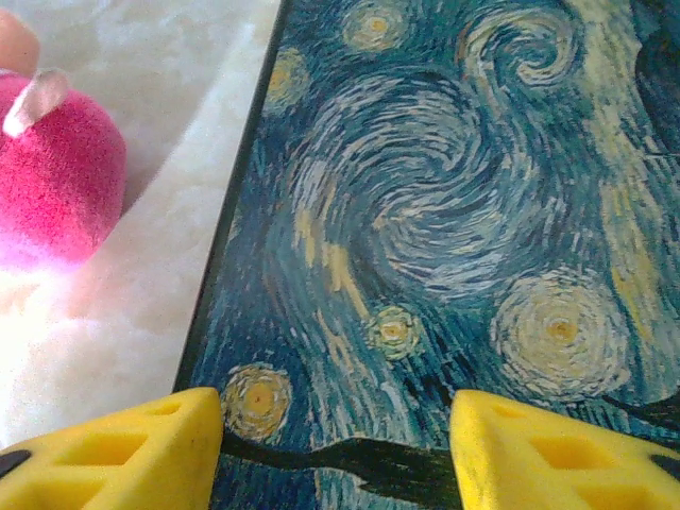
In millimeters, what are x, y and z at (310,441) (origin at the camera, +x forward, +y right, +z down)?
(133, -7, 59)

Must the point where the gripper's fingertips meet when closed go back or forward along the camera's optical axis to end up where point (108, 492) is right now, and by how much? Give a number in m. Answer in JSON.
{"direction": "back", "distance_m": 0.035}

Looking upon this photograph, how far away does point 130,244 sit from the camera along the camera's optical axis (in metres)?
0.206

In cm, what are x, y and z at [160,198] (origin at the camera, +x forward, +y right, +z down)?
(21.2, -8.8, -3.1)

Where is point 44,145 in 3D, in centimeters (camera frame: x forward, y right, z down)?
(15.2, -10.7, -4.2)

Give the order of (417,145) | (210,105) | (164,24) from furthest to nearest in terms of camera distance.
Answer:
(164,24), (210,105), (417,145)

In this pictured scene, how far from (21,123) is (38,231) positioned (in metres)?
0.038

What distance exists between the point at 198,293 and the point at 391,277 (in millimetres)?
97

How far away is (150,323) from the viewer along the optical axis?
0.194 m

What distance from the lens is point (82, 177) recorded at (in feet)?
0.535

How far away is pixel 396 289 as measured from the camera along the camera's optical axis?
0.480ft

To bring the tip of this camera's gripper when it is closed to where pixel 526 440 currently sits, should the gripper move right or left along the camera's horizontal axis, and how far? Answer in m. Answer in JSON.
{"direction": "right", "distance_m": 0.032}

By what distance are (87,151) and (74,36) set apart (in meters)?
0.136

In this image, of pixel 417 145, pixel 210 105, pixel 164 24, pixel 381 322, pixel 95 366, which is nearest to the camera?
pixel 381 322

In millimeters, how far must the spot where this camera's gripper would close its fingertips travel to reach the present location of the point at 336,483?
49

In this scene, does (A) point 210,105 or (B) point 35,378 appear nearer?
(B) point 35,378

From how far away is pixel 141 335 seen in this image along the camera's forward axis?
19.2 centimetres

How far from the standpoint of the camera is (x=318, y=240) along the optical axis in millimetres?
158

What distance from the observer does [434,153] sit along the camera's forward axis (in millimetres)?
162

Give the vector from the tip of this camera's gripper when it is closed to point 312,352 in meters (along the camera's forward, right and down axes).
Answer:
(0.050, -0.008, -0.002)

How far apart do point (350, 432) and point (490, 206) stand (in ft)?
0.303

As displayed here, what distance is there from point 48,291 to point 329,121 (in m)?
0.159

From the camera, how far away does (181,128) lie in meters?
0.224

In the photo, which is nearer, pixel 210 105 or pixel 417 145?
pixel 417 145

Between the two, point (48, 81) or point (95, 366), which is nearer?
point (48, 81)

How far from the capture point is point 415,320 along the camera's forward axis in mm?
141

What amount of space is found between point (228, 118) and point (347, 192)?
100 millimetres
